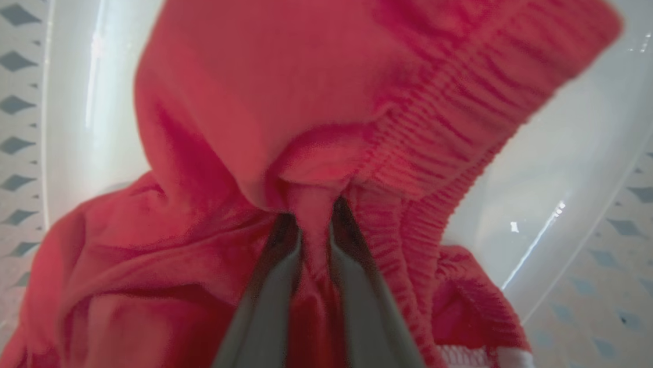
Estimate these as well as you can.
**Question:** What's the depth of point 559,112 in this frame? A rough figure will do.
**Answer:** approximately 0.10 meters

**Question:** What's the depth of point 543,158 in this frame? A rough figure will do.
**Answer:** approximately 0.11 meters

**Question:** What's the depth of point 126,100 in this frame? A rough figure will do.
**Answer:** approximately 0.10 meters

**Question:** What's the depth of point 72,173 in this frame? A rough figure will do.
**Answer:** approximately 0.11 meters

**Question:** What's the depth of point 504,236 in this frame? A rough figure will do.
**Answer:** approximately 0.12 meters

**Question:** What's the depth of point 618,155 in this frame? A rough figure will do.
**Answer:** approximately 0.09 meters

